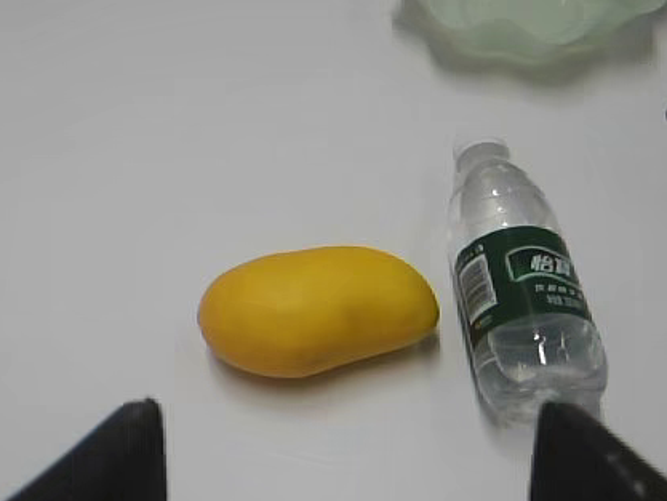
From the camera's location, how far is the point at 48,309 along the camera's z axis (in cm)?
43.9

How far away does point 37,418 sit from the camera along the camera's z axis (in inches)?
15.51

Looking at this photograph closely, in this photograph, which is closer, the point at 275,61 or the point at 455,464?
the point at 455,464

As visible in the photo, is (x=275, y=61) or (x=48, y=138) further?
(x=275, y=61)

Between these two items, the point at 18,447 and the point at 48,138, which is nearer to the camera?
the point at 18,447

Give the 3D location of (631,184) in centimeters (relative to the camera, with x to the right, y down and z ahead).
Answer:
(18.3, -4.0, 48.7)

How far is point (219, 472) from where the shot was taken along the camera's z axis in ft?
1.220

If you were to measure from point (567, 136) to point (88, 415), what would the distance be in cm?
34.0

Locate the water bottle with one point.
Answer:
[527,300]

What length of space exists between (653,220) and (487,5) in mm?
243

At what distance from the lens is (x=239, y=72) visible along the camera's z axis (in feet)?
1.895

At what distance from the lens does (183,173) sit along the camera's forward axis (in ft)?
1.668

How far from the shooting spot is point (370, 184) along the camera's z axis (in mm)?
496

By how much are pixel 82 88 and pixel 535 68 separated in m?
0.327

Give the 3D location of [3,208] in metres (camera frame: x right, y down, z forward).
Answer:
(-0.206, -0.026, 0.492)

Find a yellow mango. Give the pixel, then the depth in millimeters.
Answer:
[314,309], 370 millimeters

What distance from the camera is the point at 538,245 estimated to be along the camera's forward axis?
384 millimetres

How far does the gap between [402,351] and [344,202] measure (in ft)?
0.375

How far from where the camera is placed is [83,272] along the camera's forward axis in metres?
0.456
